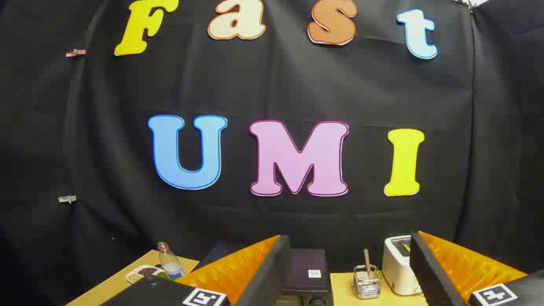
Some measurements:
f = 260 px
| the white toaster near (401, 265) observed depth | 58.6 cm |
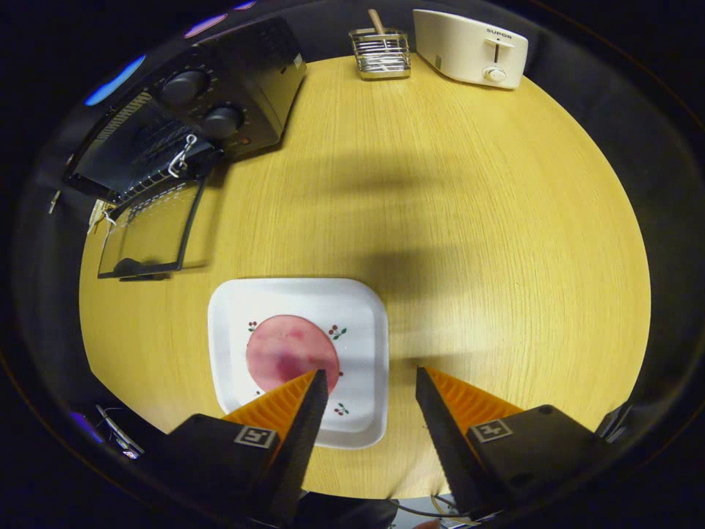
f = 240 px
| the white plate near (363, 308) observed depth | 17.6 cm |
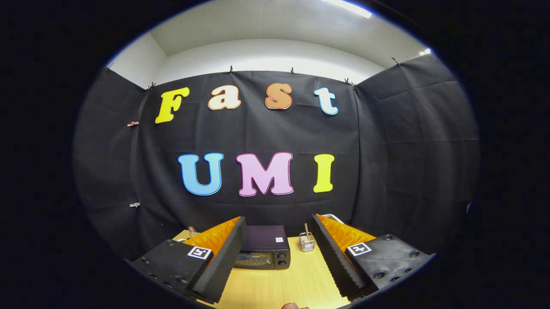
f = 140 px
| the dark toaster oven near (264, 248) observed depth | 44.4 cm |
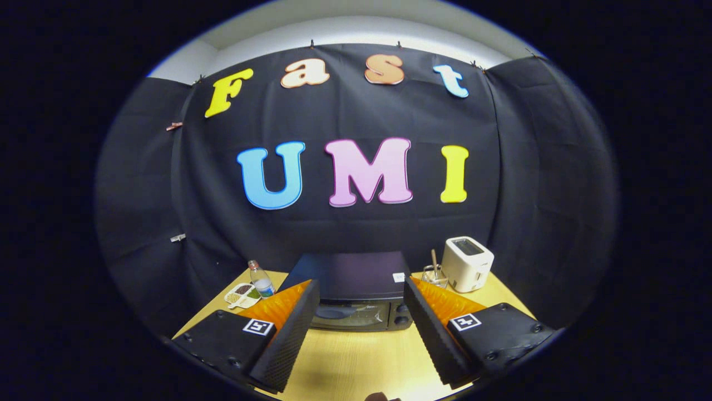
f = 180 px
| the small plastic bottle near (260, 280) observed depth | 49.4 cm |
